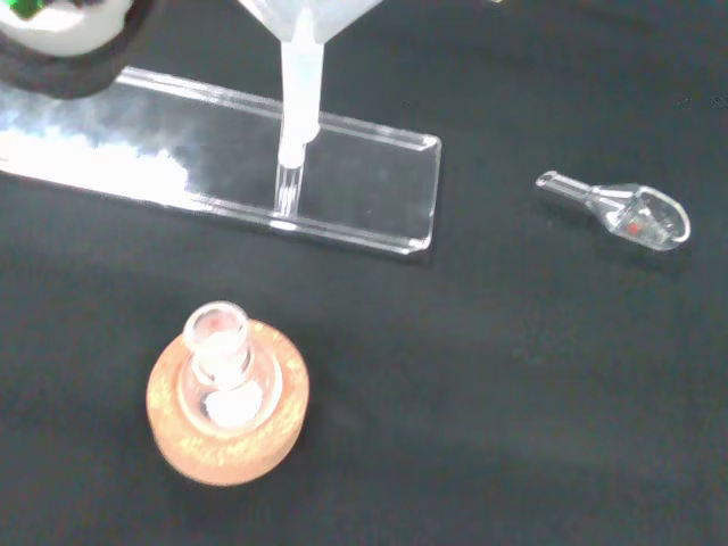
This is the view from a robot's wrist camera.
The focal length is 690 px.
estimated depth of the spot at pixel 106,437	35.5 centimetres
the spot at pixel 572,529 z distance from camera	37.3 centimetres
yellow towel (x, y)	not in the image
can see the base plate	yes
